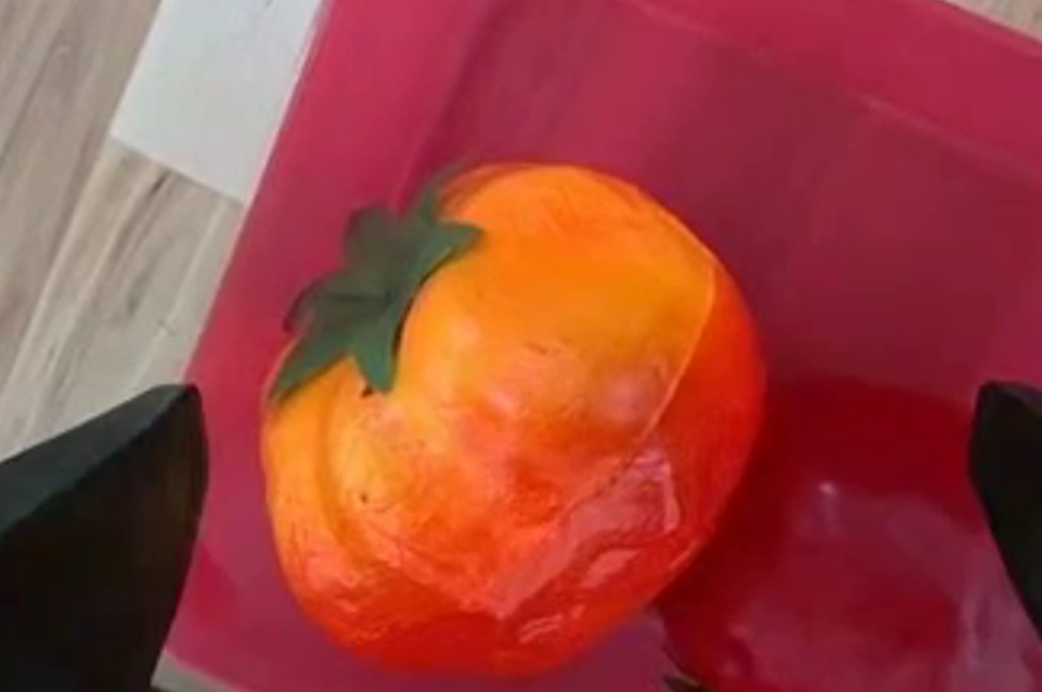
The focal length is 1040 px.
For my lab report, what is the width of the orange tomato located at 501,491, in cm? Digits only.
4.7
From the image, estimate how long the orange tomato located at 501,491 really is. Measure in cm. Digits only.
7.3
